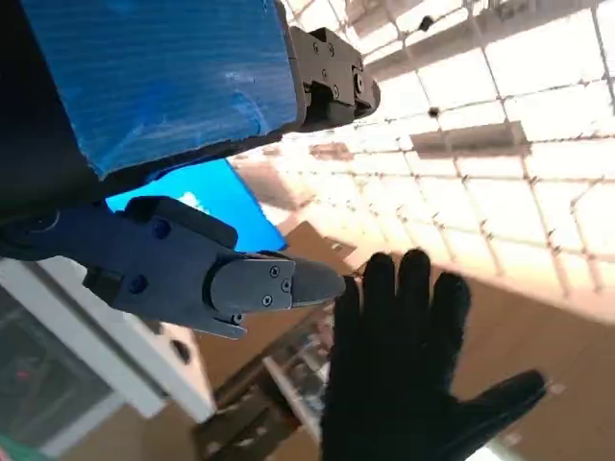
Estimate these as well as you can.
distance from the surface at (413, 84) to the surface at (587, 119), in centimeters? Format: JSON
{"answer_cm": 126.5}
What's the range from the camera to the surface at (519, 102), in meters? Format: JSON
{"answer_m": 2.294}
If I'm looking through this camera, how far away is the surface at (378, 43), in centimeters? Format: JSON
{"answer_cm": 294.6}
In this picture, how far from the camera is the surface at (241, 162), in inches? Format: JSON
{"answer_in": 209.9}
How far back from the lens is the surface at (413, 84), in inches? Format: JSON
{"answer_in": 115.5}
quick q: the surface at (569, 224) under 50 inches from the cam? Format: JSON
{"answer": false}
